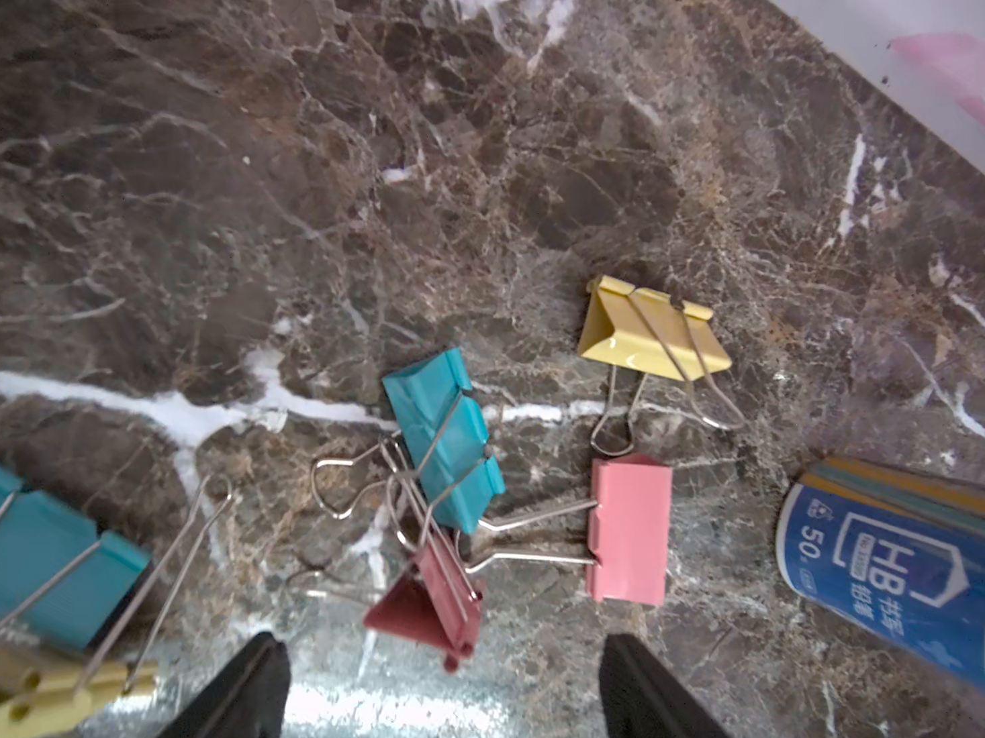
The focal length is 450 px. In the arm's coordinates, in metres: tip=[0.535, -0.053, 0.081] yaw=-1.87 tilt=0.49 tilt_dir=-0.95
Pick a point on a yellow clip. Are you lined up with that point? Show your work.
Yellow clip: pixel (617, 339)
Going straight down, the gripper lands at: (426, 620)
Offset right in the picture ≈ 0.072 m
Offset up in the picture ≈ 0.065 m
Picture right, in the arm's axes = (cos(yaw), sin(yaw)) = (cos(-1.87), sin(-1.87)) = (-0.295, -0.956)
Picture up, in the arm's axes = (-sin(yaw), cos(yaw)) = (0.956, -0.295)
Move = offset right * picture right + offset up * picture up = 0.072 * (-0.295, -0.956) + 0.065 * (0.956, -0.295) = (0.041, -0.088) m
New position = tip + move = (0.535, -0.053) + (0.041, -0.088) = (0.576, -0.141) m
Distance to move = sqrt(0.041^2 + (-0.088)^2) = 0.097 m
Lined up (within 0.02 m)? 0.097 >= 0.02, so no
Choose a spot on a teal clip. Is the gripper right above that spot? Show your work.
Teal clip: pixel (429, 390)
Going straight down, the gripper lands at: (426, 620)
Offset right in the picture ≈ 0.011 m
Offset up in the picture ≈ 0.049 m
Picture right, in the arm's axes = (cos(yaw), sin(yaw)) = (cos(-1.87), sin(-1.87)) = (-0.295, -0.956)
Picture up, in the arm's axes = (-sin(yaw), cos(yaw)) = (0.956, -0.295)
Move = offset right * picture right + offset up * picture up = 0.011 * (-0.295, -0.956) + 0.049 * (0.956, -0.295) = (0.044, -0.025) m
New position = tip + move = (0.535, -0.053) + (0.044, -0.025) = (0.579, -0.078) m
Distance to move = sqrt(0.044^2 + (-0.025)^2) = 0.051 m
Lined up (within 0.02 m)? 0.051 >= 0.02, so no
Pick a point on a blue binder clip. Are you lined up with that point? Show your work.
Blue binder clip: pixel (22, 549)
Going straight down, the gripper lands at: (426, 620)
Offset right in the picture ≈ -0.096 m
Offset up in the picture ≈ 0.013 m
Picture right, in the arm's axes = (cos(yaw), sin(yaw)) = (cos(-1.87), sin(-1.87)) = (-0.295, -0.956)
Picture up, in the arm's axes = (-sin(yaw), cos(yaw)) = (0.956, -0.295)
Move = offset right * picture right + offset up * picture up = -0.096 * (-0.295, -0.956) + 0.013 * (0.956, -0.295) = (0.041, 0.088) m
New position = tip + move = (0.535, -0.053) + (0.041, 0.088) = (0.576, 0.035) m
Distance to move = sqrt(0.041^2 + 0.088^2) = 0.097 m
Lined up (within 0.02 m)? 0.097 >= 0.02, so no
